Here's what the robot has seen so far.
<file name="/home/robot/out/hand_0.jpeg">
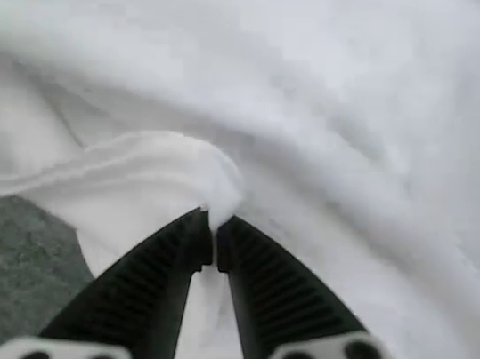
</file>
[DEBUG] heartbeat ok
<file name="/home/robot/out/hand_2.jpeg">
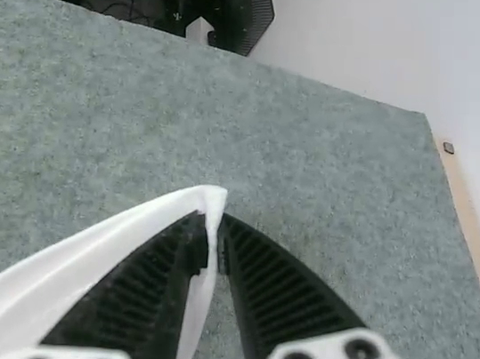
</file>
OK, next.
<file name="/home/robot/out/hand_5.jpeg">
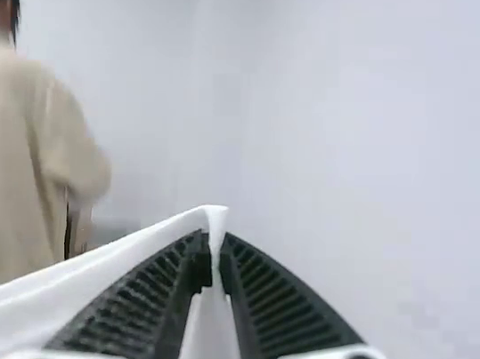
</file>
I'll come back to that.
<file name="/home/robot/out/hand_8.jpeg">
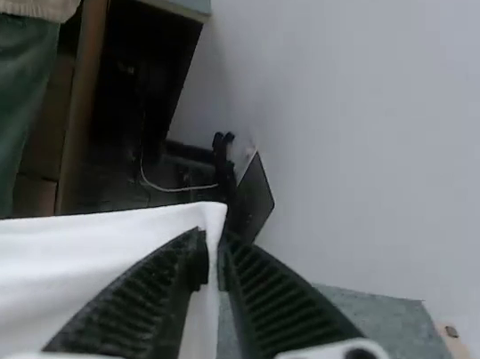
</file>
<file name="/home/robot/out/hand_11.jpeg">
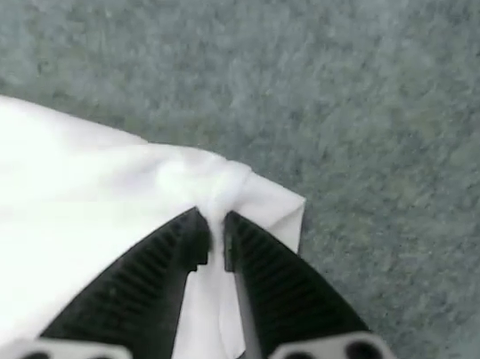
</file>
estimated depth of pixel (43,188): 13.0 cm.
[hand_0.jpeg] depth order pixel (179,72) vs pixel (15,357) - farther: Pixel (179,72).
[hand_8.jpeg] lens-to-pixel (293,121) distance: 107.0 cm.
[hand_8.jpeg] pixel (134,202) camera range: 139.6 cm.
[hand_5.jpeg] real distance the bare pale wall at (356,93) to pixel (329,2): 21.4 cm.
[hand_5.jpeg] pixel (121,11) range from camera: 129.1 cm.
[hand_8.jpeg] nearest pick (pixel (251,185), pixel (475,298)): Pixel (475,298).
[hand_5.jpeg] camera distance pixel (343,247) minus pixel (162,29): -59.8 cm.
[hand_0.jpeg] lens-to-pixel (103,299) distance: 9.2 cm.
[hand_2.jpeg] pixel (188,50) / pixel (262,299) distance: 31.9 cm.
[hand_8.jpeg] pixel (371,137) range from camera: 77.7 cm.
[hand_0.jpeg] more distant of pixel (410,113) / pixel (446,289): Pixel (446,289).
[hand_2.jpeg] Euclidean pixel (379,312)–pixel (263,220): 12.3 cm.
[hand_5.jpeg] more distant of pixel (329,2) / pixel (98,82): Pixel (98,82).
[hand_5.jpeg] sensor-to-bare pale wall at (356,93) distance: 71.0 cm.
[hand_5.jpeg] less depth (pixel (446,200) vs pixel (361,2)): Pixel (446,200).
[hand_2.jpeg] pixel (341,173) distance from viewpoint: 39.2 cm.
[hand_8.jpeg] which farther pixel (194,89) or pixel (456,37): Pixel (194,89).
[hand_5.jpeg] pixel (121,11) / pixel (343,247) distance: 104.4 cm.
